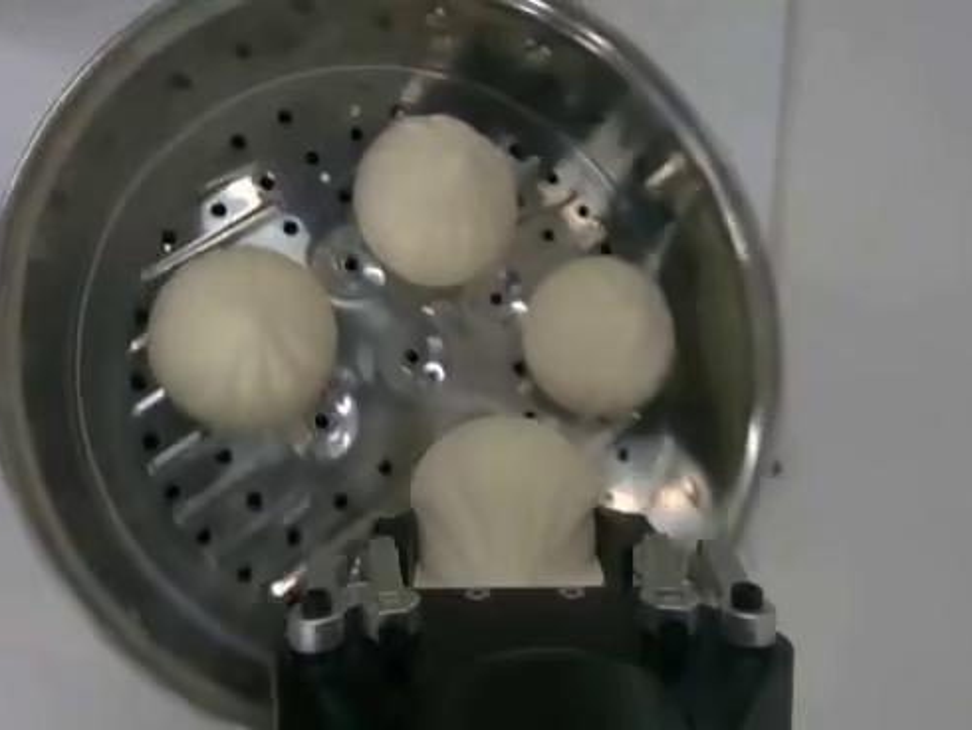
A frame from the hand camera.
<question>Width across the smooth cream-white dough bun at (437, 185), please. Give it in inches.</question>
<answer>2.7 inches.</answer>
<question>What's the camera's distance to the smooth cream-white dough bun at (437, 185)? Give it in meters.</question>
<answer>0.271 meters.</answer>
